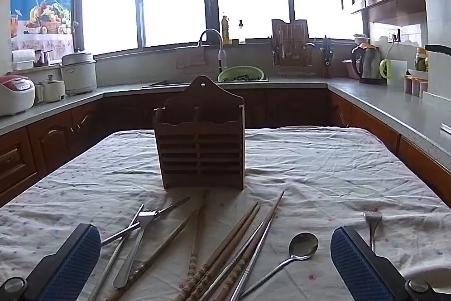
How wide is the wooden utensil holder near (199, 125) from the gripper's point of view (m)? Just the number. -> 0.146
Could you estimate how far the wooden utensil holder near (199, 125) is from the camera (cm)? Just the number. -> 44.0
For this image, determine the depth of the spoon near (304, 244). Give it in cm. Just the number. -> 29.1
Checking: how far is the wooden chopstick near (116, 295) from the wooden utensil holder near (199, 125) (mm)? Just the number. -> 280
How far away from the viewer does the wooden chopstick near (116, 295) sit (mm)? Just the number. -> 242
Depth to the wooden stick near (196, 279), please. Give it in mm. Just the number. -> 257
